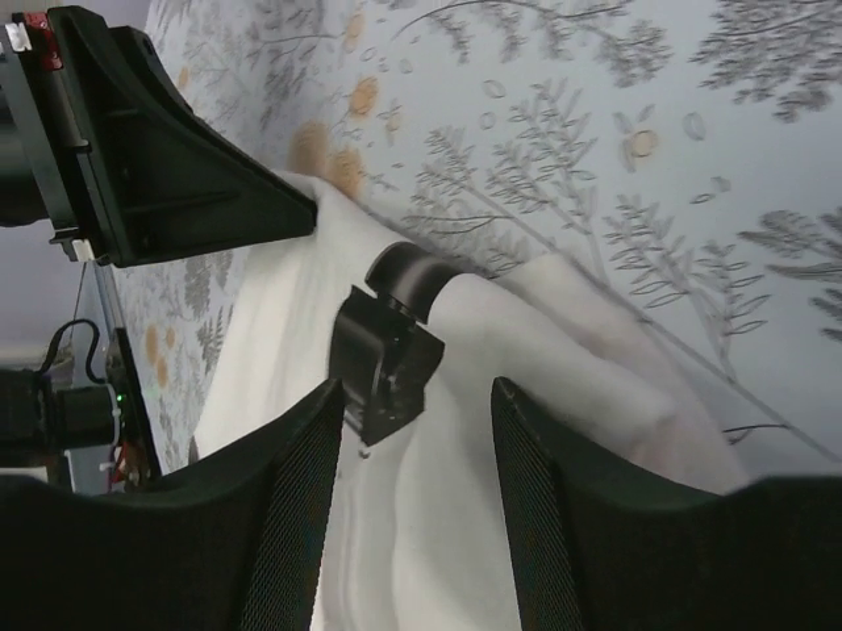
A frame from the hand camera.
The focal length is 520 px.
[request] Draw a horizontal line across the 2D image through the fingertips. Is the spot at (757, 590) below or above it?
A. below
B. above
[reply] A. below
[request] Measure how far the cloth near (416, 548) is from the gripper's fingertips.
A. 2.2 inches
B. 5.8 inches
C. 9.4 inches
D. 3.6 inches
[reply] A. 2.2 inches
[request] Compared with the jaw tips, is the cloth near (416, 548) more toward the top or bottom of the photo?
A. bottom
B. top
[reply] A. bottom
